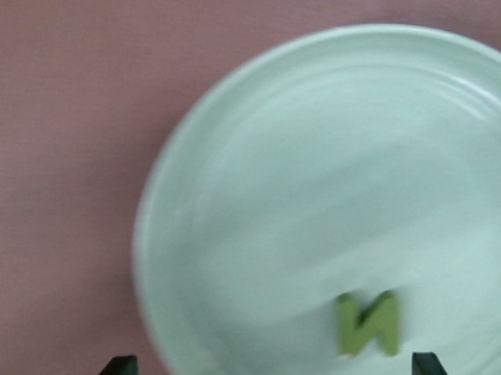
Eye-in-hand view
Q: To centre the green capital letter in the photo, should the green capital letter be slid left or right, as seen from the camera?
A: left
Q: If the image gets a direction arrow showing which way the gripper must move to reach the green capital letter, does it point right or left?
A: right
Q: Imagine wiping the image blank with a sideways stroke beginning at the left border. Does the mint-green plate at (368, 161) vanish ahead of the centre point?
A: no
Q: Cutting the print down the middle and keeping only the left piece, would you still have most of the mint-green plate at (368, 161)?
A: no
